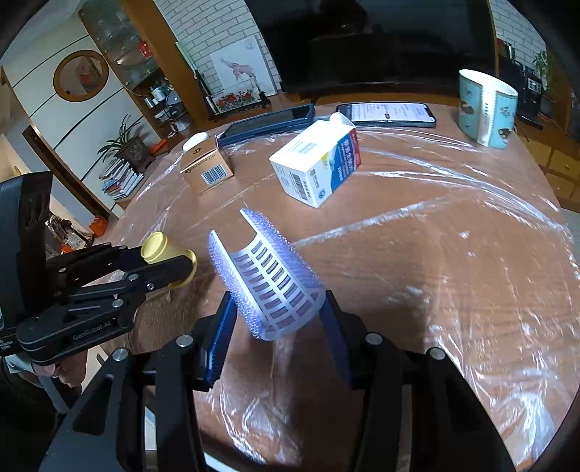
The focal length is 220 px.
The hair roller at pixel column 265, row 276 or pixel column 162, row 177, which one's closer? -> hair roller at pixel column 265, row 276
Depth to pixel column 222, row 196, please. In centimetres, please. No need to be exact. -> 26
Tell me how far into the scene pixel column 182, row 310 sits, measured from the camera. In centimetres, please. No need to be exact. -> 19
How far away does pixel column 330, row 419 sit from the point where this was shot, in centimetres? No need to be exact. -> 10
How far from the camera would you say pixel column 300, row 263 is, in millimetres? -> 109
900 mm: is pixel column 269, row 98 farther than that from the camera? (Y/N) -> Y
